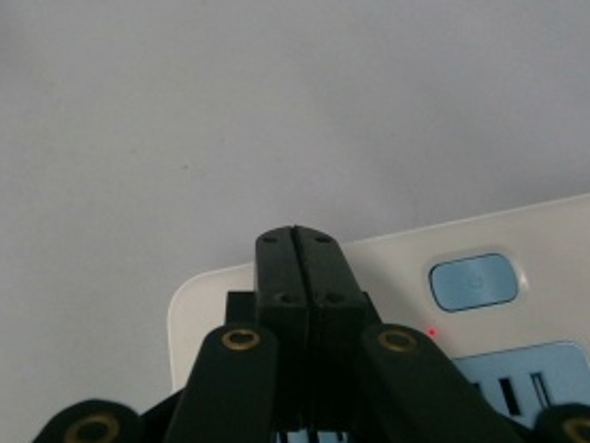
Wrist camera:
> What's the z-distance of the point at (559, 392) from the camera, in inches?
Roughly 3.9 inches.
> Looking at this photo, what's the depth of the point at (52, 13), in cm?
About 19.9 centimeters from the camera.
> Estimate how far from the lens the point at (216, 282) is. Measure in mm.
The point at (216, 282) sits about 118 millimeters away.
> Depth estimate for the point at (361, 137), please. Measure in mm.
I'd say 158 millimeters.
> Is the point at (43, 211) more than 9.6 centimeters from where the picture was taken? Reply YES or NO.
YES.
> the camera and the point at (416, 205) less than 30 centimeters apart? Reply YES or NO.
YES.
